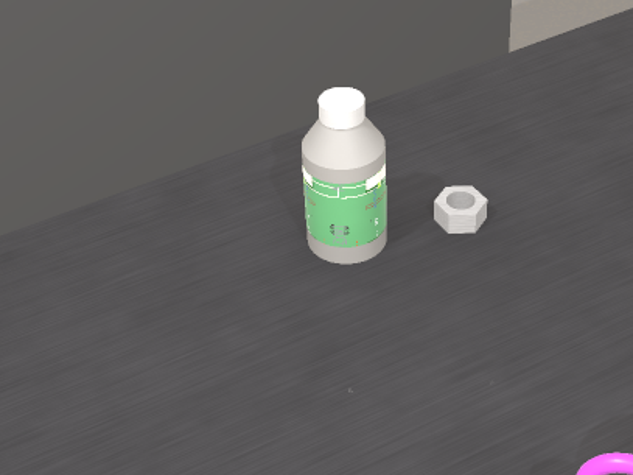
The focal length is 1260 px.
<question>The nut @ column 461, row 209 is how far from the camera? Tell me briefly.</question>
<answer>About 91.4 cm.</answer>
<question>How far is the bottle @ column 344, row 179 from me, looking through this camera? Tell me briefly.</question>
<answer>82.8 cm, roughly.</answer>
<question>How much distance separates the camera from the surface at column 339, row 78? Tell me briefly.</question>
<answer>130.1 cm.</answer>
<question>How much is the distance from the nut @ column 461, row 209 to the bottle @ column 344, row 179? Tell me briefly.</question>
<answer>It comes to 12.2 cm.</answer>
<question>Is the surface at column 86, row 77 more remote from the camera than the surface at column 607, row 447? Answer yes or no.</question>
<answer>Yes.</answer>
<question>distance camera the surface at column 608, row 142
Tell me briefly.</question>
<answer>It's roughly 96.7 cm from the lens.</answer>
